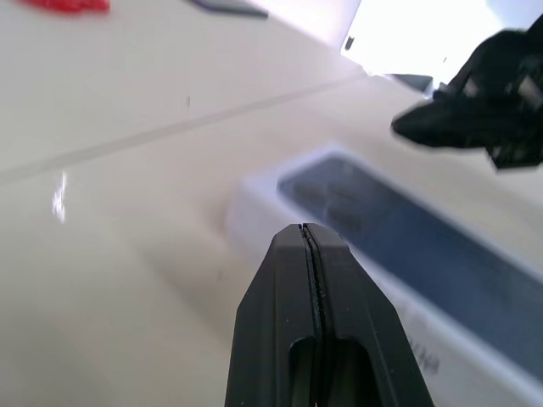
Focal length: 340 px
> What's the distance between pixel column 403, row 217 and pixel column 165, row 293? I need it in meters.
0.115
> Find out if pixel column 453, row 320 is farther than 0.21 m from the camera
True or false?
false
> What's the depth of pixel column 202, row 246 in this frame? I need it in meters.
0.161
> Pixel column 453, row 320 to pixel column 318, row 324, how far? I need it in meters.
0.082
